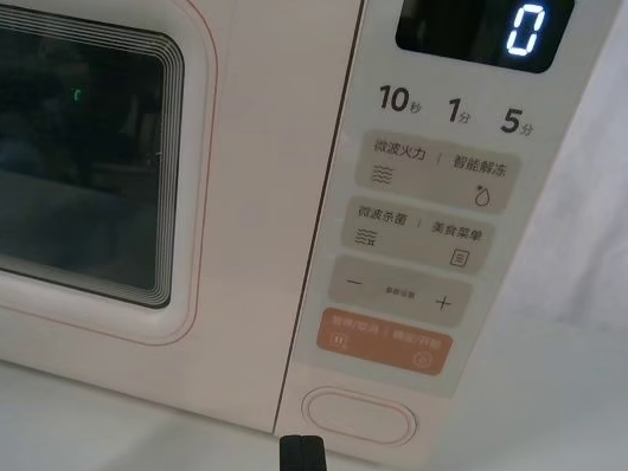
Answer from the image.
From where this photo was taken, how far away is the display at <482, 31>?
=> 15.2 centimeters
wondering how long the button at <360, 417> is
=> 5.6 centimeters
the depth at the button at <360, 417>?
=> 23.3 centimeters
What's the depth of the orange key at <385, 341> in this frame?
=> 21.1 centimeters
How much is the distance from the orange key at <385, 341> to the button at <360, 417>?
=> 4.7 centimeters
